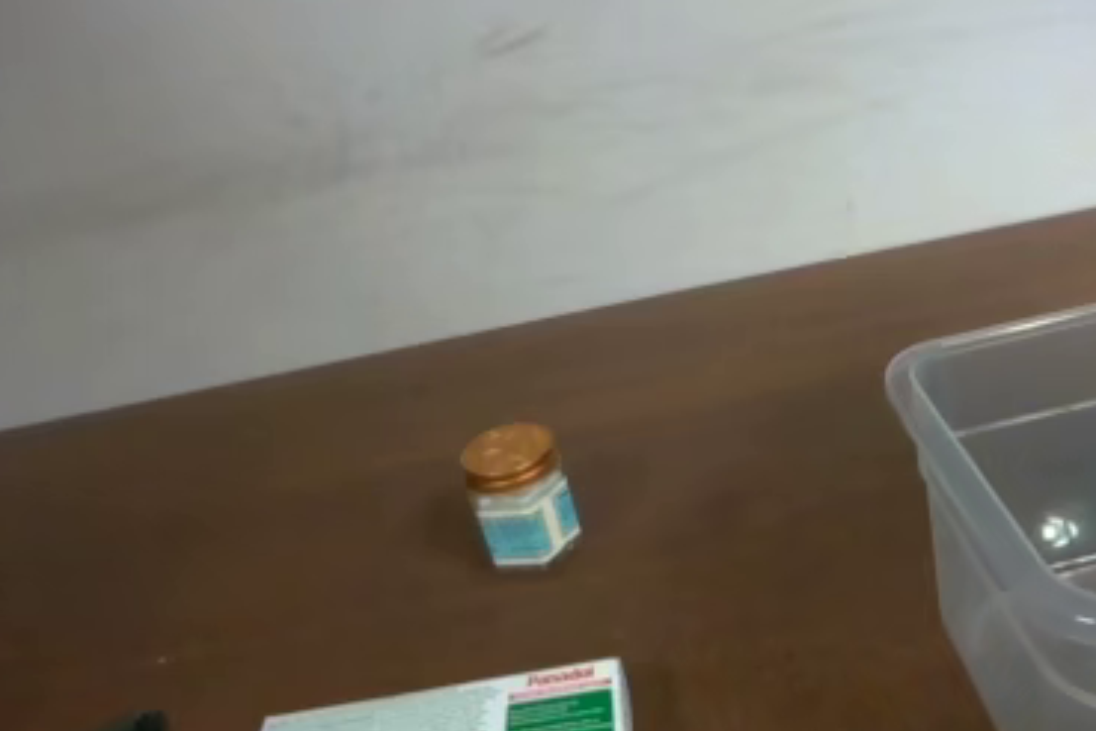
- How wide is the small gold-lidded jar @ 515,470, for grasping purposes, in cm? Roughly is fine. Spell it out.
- Four centimetres
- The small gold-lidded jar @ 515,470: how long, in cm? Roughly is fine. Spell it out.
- Six centimetres
